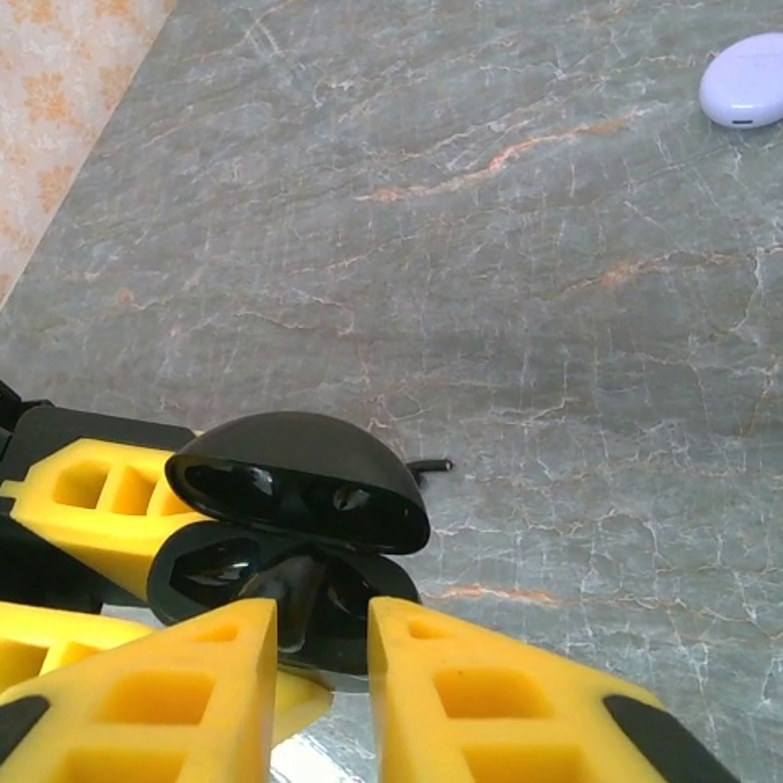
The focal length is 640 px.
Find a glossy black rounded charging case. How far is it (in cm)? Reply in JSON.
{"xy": [307, 498], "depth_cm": 11.0}
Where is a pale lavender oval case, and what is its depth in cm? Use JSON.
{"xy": [764, 77], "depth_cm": 31.0}
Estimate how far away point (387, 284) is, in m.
0.40
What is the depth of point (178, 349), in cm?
47.6
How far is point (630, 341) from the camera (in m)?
0.31
